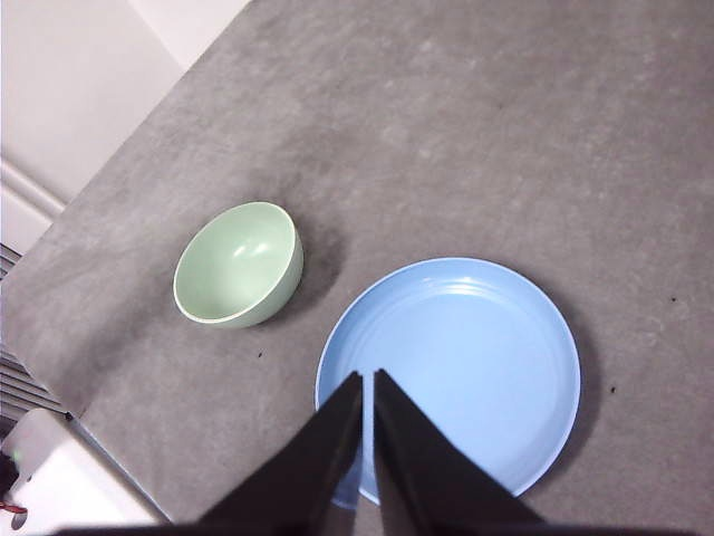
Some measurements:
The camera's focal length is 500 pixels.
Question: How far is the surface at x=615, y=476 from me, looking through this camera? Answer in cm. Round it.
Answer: Around 32 cm.

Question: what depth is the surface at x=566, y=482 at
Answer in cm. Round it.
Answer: Around 33 cm.

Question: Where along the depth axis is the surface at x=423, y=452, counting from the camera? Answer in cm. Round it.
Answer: Around 8 cm.

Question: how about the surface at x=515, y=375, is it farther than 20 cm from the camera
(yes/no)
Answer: Yes.

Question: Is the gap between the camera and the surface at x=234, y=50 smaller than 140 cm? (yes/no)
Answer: Yes.

